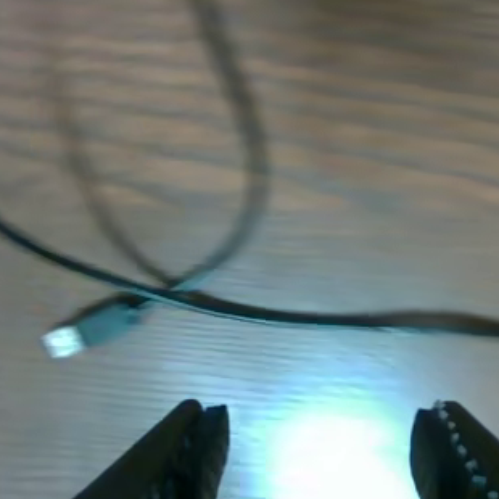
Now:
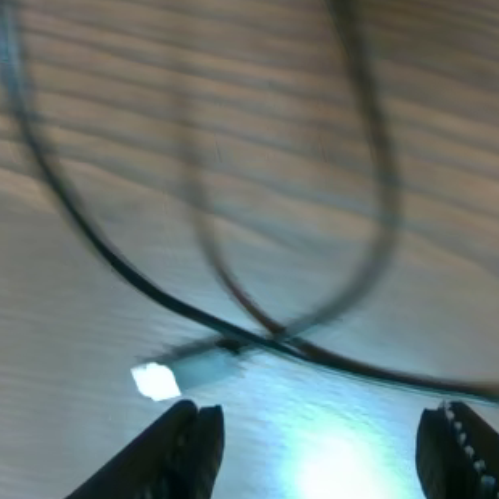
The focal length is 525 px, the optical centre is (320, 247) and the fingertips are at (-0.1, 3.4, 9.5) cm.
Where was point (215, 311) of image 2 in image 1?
[112, 269]
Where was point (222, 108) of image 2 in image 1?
[96, 83]
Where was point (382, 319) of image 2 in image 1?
[266, 261]
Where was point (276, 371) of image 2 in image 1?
[173, 321]
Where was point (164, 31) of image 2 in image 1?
[31, 21]
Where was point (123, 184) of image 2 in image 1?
[14, 163]
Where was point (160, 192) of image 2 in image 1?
[48, 166]
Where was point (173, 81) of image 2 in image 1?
[46, 64]
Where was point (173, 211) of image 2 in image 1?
[62, 182]
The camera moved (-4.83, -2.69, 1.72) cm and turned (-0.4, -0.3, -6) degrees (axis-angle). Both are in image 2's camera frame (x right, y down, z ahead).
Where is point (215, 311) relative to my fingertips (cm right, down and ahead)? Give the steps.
Same point in image 1: (112, 269)
Lens distortion: small
Corrected for the turn = (112, 269) rotated by (0.4, 0.3, 6) degrees = (114, 244)
Shift in x = 114 - 215 = -101 px
Pixels from centre = 114 - 320 = -206 px
Depth = (focal length * move right - pixels from centre * move ahead) / shift = (525 * (-4.83) - (-206) * 1.72) / (-101) = (-2535.75 - (-354.32)) / (-101) = -2181.43 / (-101) = 21.6 cm
Right of the camera = (x - centre x) * depth / focal length = (215 - 320) * 21.6 / 525 = -4.3 cm
Down from the camera = (y - centre y) * depth / focal length = (311 - 247) * 21.6 / 525 = 2.6 cm
Offset = (right, down, depth) - fingertips = (-4.3, 2.6, 21.6) - (-0.1, 3.4, 9.5) = (-4.2, -0.8, 12.1) cm
Between the fingers? no
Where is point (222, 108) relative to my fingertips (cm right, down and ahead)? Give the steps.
Same point in image 1: (96, 83)
Lens distortion: small
Corrected for the turn = (96, 83) rotated by (0.4, 0.3, 6) degrees = (117, 57)
Shift in x = 117 - 222 = -105 px
Pixels from centre = 117 - 320 = -203 px
Depth = (focal length * move right - pixels from centre * move ahead) / shift = (525 * (-4.83) - (-203) * 1.72) / (-105) = (-2535.75 - (-349.16)) / (-105) = -2186.59 / (-105) = 20.8 cm
Right of the camera = (x - centre x) * depth / focal length = (222 - 320) * 20.8 / 525 = -3.9 cm
Down from the camera = (y - centre y) * depth / focal length = (108 - 247) * 20.8 / 525 = -5.5 cm
Offset = (right, down, depth) - fingertips = (-3.9, -5.5, 20.8) - (-0.1, 3.4, 9.5) = (-3.8, -8.9, 11.3) cm
Between the fingers? no
